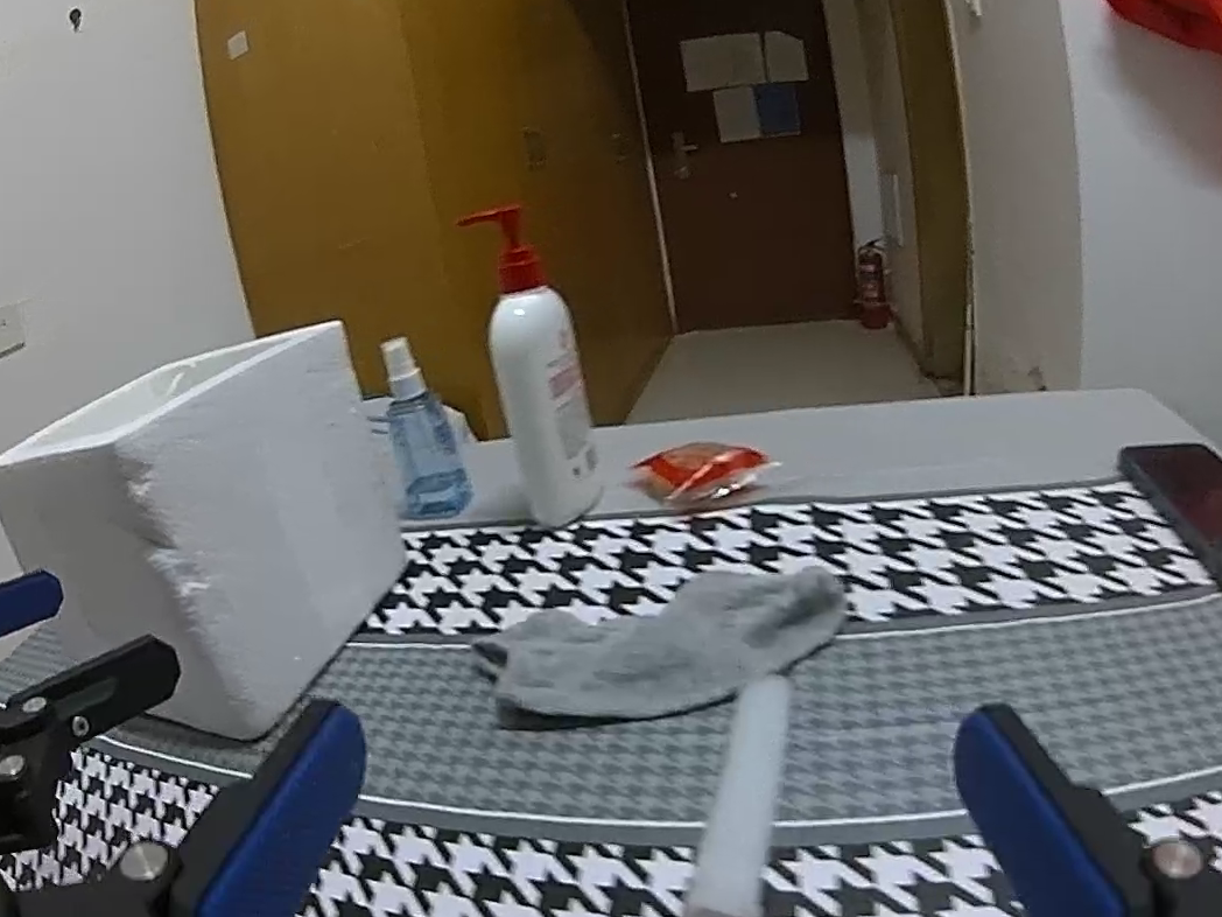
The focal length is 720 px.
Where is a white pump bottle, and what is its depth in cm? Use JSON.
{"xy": [542, 419], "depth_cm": 42.4}
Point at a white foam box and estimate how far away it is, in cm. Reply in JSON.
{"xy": [213, 524], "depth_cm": 27.8}
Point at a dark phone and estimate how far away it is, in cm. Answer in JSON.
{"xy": [1221, 517], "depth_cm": 31.2}
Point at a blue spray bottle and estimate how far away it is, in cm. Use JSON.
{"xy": [422, 454], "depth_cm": 48.8}
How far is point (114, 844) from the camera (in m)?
0.23
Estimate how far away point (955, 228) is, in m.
2.48
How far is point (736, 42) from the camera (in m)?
3.22
